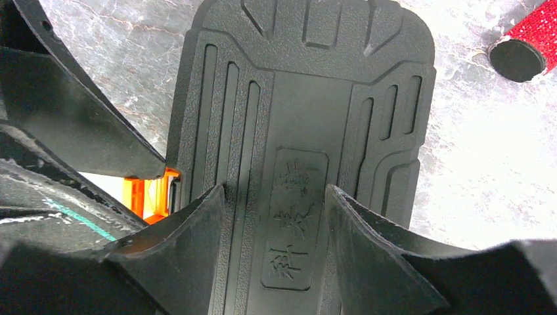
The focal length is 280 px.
Q: what depth is pixel x=111, y=76 at
A: 203 millimetres.
Q: How much distance separates the camera from pixel x=467, y=243?
A: 233 millimetres.
Q: Please report the distance between the lens and pixel x=469, y=204.
A: 229 millimetres.
Q: Which is nearer in depth, pixel x=33, y=220 or pixel x=482, y=199?
A: Pixel x=33, y=220.
Q: what depth is pixel x=238, y=140 at
A: 151 millimetres.
Q: Pixel x=112, y=38 is how far from the camera?
A: 201 millimetres.
Q: Estimate how far pixel x=238, y=140 lies from pixel x=112, y=38 in the physical scene.
A: 133 millimetres.
